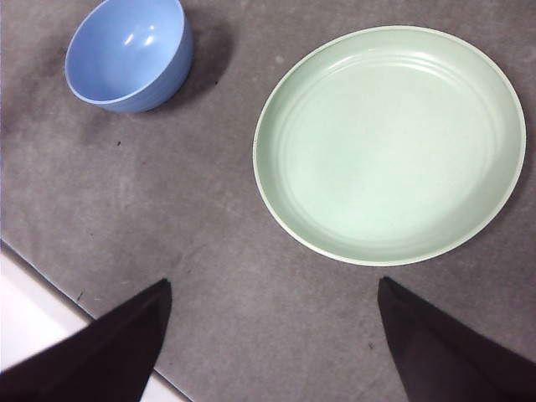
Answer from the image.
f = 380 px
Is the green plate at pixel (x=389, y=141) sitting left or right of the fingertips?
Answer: Right
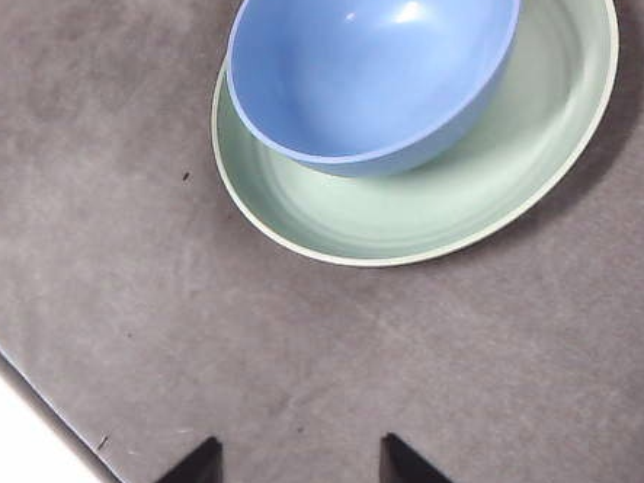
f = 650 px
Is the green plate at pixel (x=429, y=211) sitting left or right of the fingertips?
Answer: Right
